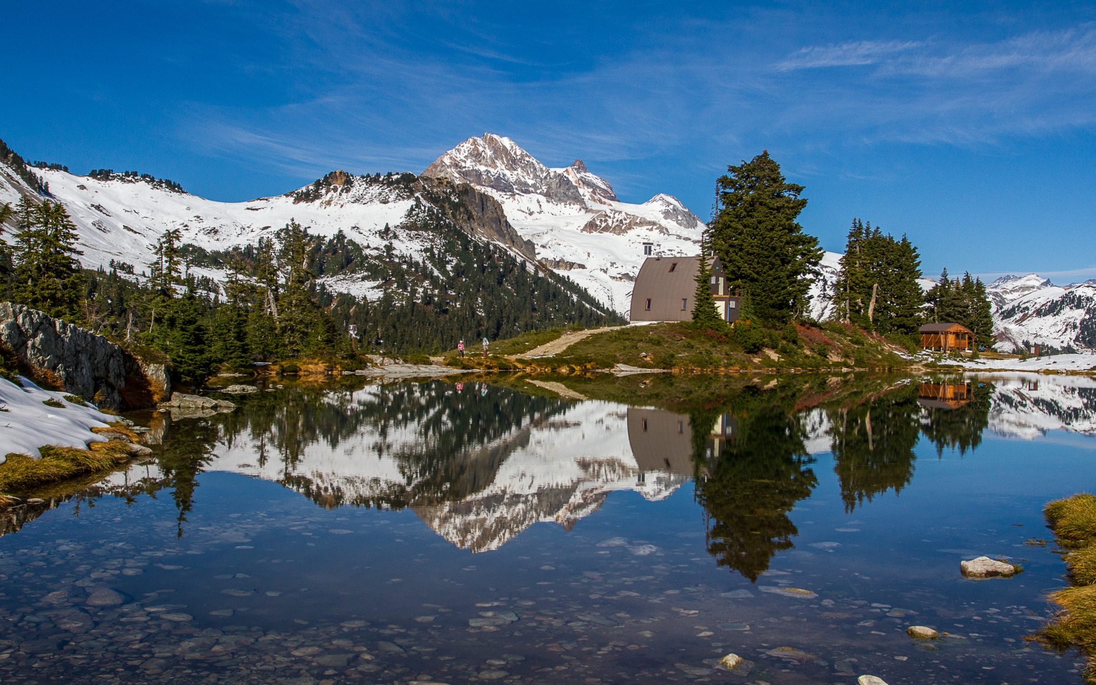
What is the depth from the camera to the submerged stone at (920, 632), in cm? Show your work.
Edge pixels: (906, 632), (939, 633)
Real size across the view ≈ 36.5 cm
Apparent size = sqrt((939 - 906)^2 + (633 - 632)^2) = 33 px
Focal length ≈ 720 px
Distance from the camera = focal length * real size / apparent size = 720 * 36.5 / 33 = 796.4 cm
